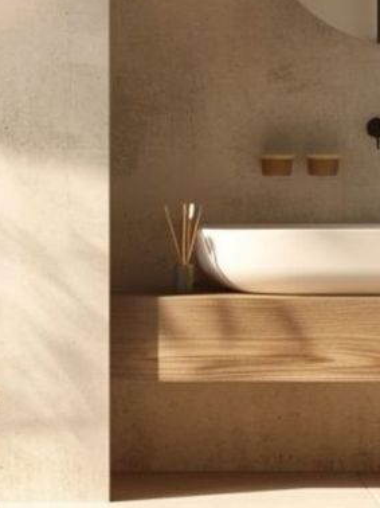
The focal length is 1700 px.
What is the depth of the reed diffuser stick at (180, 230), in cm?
477.7
